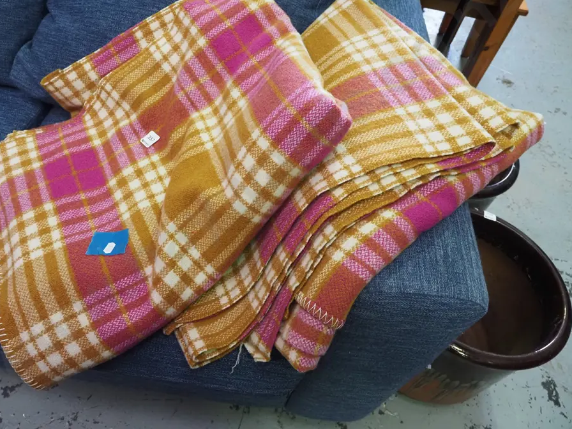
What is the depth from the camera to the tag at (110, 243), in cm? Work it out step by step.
Edges: (87, 246), (128, 242)
Physical size across the line of sight ≈ 8.3 cm
Apparent size = √((128 - 87)² + (246 - 242)²) = 41 px
Focal length ≈ 450 px
Depth = focal length × physical size / apparent size = 450 × 8.3 / 41 = 91.1 cm
